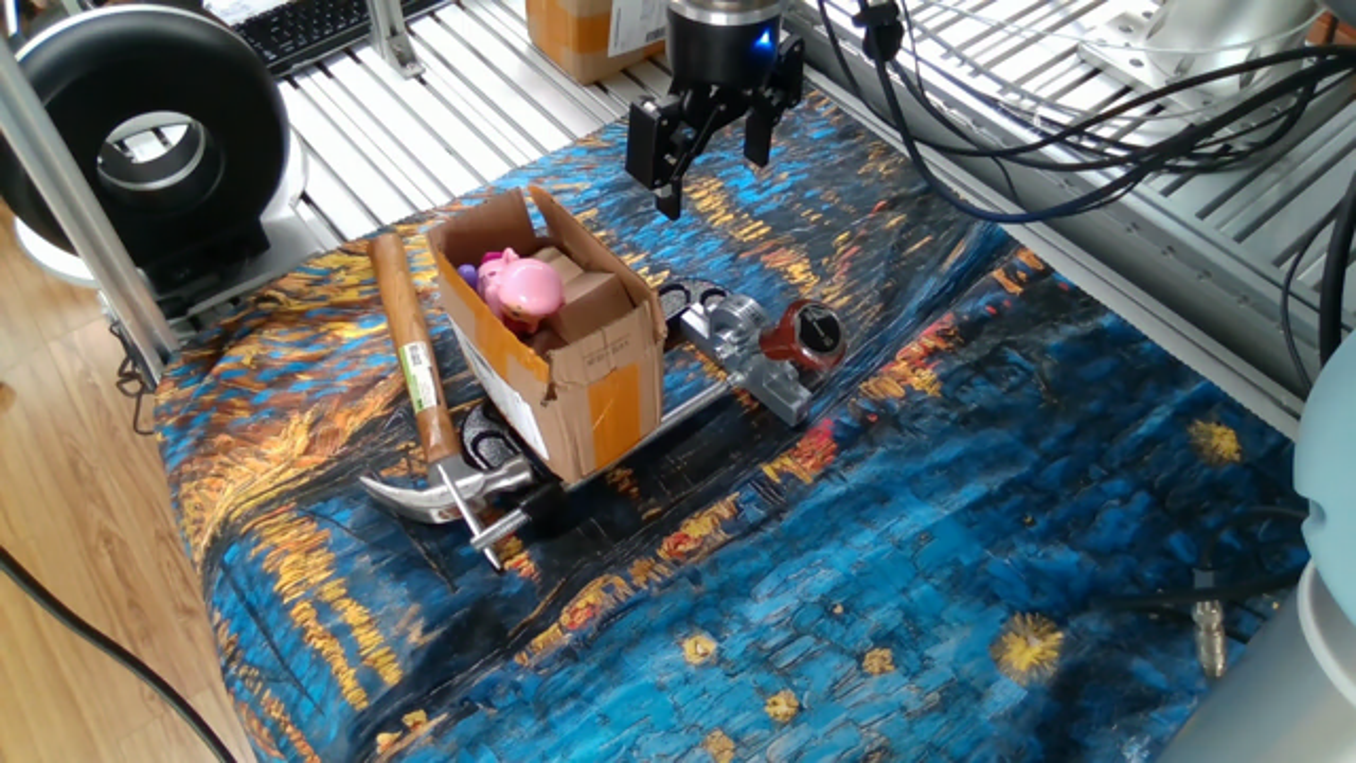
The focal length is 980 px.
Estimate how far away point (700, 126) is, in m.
0.667
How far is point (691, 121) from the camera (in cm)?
66.6
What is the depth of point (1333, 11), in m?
0.363
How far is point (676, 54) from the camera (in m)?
0.632
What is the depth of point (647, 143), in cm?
65.2
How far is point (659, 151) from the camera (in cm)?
65.6
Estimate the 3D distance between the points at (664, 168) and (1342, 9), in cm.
40.9
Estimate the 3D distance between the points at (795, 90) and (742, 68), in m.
0.104
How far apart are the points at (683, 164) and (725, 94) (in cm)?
5.5
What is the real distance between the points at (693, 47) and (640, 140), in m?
0.072
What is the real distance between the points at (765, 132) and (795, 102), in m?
0.030
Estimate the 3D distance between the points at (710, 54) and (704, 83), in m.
0.031
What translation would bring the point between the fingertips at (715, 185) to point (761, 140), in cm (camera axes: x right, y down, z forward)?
3.5, -3.3, -0.3
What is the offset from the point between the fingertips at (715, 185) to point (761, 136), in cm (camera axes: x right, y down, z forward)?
3.5, -3.6, -0.5
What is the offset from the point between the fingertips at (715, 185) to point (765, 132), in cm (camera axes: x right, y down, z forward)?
3.8, -3.7, -1.2
